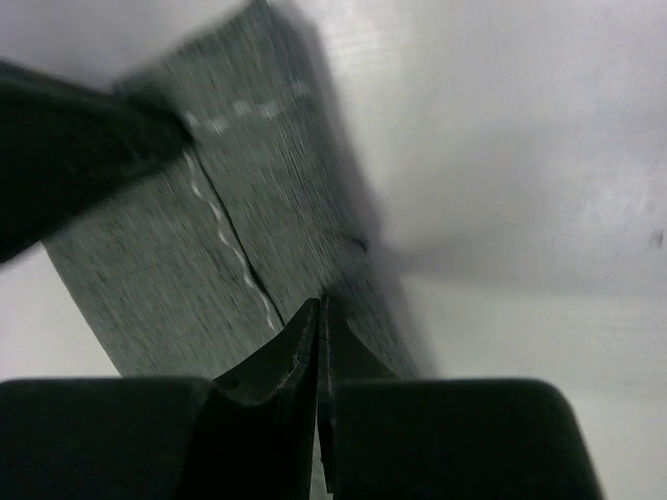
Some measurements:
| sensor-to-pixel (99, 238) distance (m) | 0.181 |
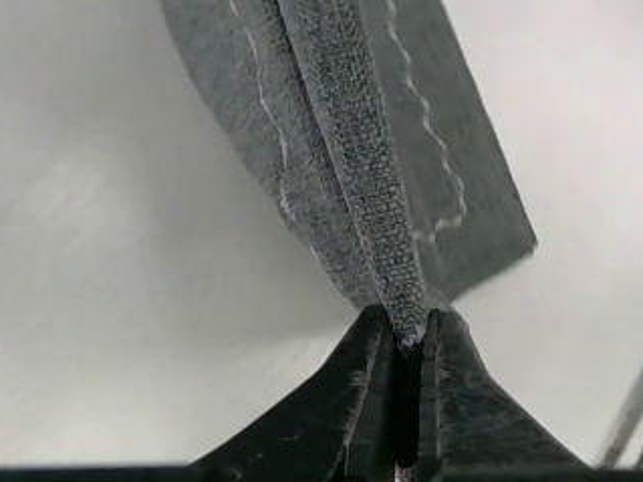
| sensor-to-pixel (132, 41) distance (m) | 0.310 |
